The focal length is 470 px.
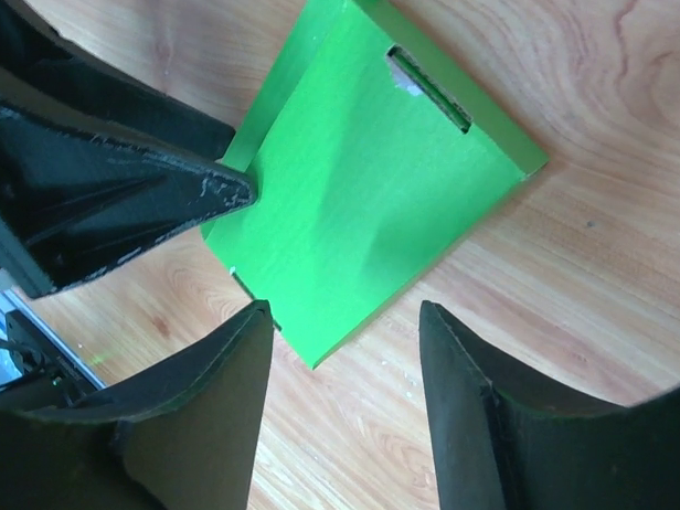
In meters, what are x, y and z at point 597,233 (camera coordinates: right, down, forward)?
(0.084, -0.007, 0.152)

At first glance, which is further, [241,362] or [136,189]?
[136,189]

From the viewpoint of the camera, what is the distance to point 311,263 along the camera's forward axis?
188 millimetres

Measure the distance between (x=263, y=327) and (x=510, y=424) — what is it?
0.081 metres

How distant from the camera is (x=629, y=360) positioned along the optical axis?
0.159m

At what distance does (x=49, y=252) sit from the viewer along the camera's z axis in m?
0.164

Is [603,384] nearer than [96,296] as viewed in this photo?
Yes

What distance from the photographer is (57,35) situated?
0.598 ft

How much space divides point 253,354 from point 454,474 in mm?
53

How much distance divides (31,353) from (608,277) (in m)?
0.481

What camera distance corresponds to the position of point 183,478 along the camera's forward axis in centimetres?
6.8

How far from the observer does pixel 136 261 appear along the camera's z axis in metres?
0.313

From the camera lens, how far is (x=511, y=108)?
15.5 cm

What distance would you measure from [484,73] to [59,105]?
0.447 feet

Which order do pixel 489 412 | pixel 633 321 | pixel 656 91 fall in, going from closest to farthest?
pixel 489 412
pixel 656 91
pixel 633 321

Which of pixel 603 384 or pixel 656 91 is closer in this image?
pixel 656 91

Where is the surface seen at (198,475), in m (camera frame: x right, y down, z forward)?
(-0.022, 0.035, 0.075)

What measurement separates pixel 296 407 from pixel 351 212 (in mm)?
144

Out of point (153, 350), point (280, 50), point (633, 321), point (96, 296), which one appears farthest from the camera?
point (96, 296)

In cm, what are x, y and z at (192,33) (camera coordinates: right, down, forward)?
(-6.9, -10.4, 22.3)

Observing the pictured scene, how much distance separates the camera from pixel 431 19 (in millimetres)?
160

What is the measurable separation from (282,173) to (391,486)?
17.1 cm

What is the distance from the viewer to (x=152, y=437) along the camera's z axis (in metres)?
0.058
